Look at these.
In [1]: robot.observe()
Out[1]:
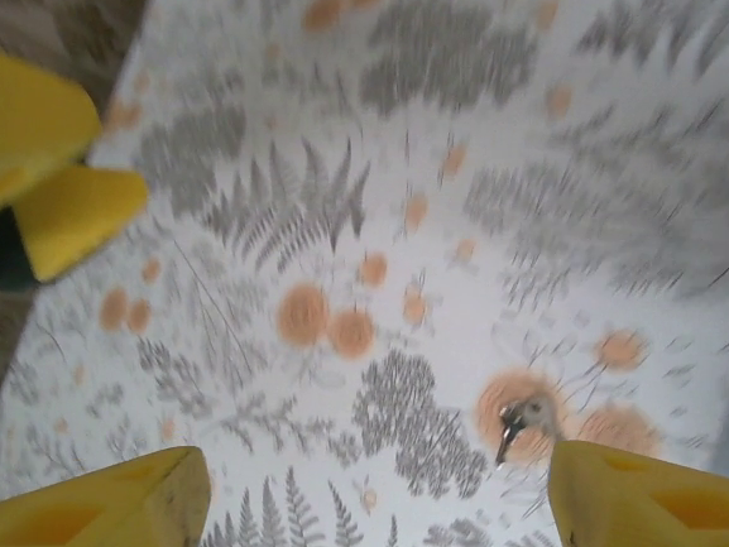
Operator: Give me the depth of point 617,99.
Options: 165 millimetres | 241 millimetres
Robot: 241 millimetres
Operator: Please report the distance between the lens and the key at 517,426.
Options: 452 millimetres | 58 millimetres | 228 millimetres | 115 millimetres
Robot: 228 millimetres
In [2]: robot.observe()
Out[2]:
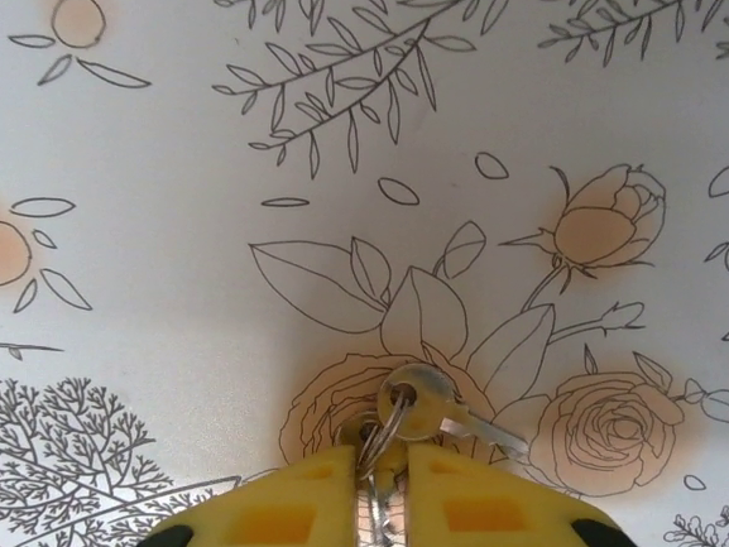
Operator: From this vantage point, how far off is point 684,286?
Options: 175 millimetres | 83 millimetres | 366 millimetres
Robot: 83 millimetres
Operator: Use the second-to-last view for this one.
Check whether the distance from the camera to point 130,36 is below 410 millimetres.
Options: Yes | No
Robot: No
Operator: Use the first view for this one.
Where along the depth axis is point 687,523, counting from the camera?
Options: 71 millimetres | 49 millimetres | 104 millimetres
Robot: 71 millimetres
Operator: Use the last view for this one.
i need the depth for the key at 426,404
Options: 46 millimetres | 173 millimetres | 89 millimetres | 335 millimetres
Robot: 89 millimetres
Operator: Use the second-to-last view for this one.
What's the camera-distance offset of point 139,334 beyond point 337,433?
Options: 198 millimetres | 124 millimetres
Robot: 124 millimetres
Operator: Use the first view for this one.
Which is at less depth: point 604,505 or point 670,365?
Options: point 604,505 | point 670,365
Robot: point 604,505
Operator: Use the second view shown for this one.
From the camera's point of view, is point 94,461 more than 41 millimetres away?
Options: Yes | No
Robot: Yes
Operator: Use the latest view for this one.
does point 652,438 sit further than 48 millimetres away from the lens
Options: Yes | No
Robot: Yes
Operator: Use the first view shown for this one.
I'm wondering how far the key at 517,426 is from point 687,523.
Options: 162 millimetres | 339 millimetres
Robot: 162 millimetres
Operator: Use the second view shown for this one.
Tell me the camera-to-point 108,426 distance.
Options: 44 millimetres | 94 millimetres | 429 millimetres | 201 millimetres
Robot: 94 millimetres
